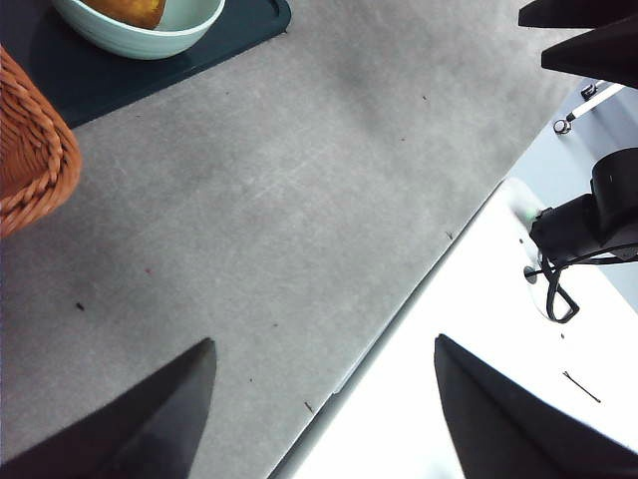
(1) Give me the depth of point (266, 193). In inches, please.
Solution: approximately 13.9 inches
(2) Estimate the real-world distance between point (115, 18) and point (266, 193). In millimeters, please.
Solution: approximately 155 millimeters
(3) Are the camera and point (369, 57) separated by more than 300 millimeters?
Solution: yep
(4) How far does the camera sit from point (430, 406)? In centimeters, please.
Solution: approximately 35.7 centimeters
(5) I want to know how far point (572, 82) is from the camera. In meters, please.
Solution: approximately 0.688 meters
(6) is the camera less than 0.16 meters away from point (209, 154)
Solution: nope
